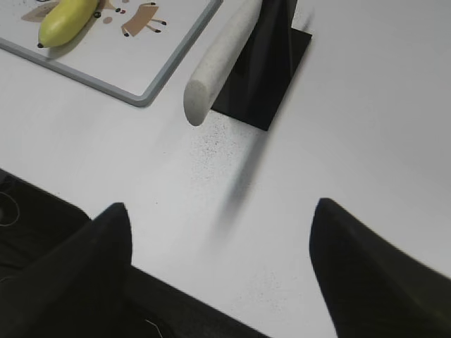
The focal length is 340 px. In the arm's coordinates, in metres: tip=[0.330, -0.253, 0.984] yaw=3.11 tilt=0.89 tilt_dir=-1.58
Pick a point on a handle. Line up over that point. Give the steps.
Handle: pixel (208, 77)
Where the gripper would land: (227, 290)
Error right in the picture ~ -0.009 m
Error up in the picture ~ 0.116 m
Picture right, in the arm's axes = (cos(yaw), sin(yaw)) = (cos(3.11), sin(3.11)) = (-1.000, 0.032)
Picture up, in the arm's axes = (-sin(yaw), cos(yaw)) = (-0.032, -1.000)
Move = error right * picture right + error up * picture up = -0.009 * (-1.000, 0.032) + 0.116 * (-0.032, -1.000) = (0.005, -0.116) m
Goal = tip + move = (0.330, -0.253) + (0.005, -0.116) = (0.335, -0.369) m
Distance to move = sqrt(0.005**2 + (-0.116)**2) = 0.116 m
Lined up before moving (within 0.02 m)? 0.116 >= 0.02, so no
